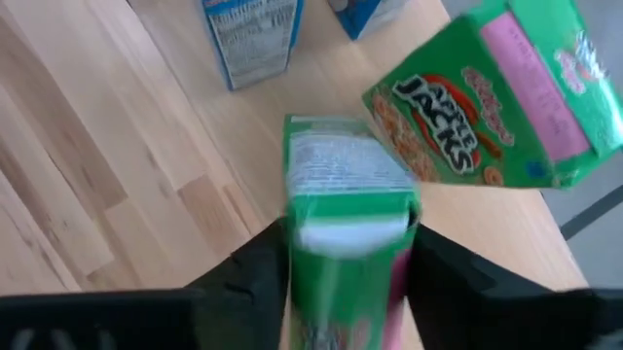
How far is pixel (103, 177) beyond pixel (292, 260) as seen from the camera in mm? 247mm
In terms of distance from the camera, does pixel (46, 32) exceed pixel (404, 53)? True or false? True
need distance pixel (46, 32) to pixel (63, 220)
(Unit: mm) 195mm
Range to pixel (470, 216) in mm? 237mm
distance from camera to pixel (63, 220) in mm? 324mm
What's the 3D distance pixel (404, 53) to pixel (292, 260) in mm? 196mm
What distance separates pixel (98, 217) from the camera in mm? 329mm
